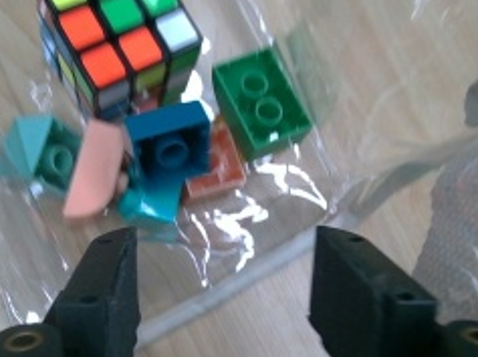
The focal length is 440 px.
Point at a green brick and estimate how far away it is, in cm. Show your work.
Position in the image: (261, 99)
Edges: (238, 57), (281, 148)
Span in pixels = sqrt((281 - 238)^2 + (148 - 57)^2) = 101 px
Actual span: about 5.0 cm
Distance from the camera = focal length * actual span / span in pixels = 440 * 5.0 / 101 = 21.8 cm
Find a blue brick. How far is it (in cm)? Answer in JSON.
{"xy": [170, 144], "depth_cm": 19.8}
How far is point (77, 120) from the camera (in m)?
0.23
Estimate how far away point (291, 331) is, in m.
0.24
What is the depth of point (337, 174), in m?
0.26
